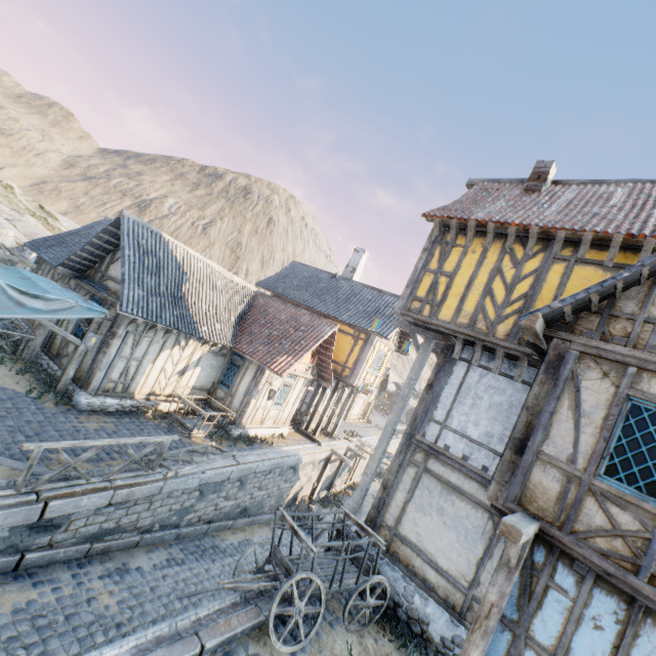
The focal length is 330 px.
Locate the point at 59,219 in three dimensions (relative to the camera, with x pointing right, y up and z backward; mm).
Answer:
(-24069, 9710, -29453)

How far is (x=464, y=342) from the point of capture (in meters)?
8.88

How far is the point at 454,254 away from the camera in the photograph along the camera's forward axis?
9.26 meters

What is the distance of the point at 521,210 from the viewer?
884 cm

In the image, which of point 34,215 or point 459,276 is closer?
point 459,276

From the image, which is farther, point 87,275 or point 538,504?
point 87,275

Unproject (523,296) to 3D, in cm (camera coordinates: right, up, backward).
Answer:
(470, 75, -790)

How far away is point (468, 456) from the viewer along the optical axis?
7980 millimetres

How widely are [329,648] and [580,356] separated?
705 cm

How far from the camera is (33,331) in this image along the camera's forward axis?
14016mm

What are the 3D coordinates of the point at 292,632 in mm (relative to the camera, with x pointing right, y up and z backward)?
(-667, -5749, -6184)

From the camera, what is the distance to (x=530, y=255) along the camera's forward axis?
8102 mm

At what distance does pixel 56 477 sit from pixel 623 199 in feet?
49.6

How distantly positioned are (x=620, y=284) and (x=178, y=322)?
12.4 metres

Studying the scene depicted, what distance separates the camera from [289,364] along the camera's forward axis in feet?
45.3

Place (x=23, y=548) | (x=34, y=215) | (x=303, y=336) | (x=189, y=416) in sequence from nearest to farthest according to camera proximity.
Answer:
(x=23, y=548) → (x=189, y=416) → (x=303, y=336) → (x=34, y=215)

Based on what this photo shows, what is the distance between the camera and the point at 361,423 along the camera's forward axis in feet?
105

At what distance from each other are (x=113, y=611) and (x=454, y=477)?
7942 millimetres

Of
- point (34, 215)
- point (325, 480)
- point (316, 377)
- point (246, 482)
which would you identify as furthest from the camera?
point (34, 215)

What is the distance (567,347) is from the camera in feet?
18.5

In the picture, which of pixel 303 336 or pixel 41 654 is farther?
pixel 303 336

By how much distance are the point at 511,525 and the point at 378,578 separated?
4258mm

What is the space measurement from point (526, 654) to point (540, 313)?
517cm
